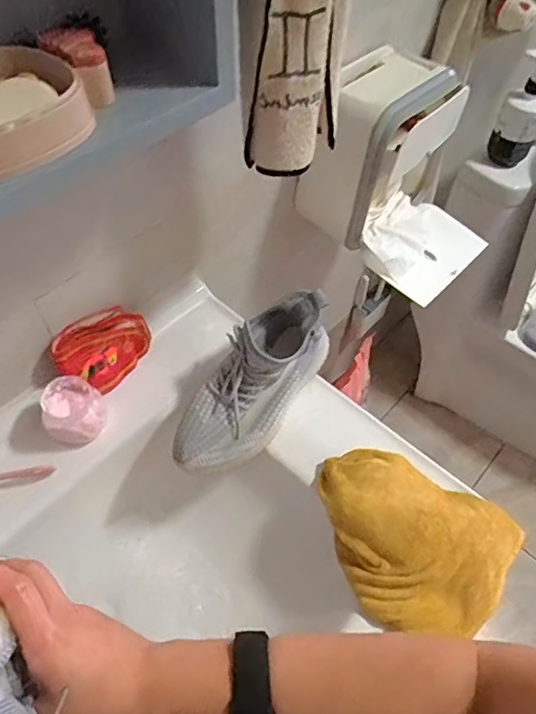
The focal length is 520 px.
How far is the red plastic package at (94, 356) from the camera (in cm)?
61.8
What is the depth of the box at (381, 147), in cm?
76.1
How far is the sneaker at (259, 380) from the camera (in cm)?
58.9
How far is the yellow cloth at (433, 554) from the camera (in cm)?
51.5
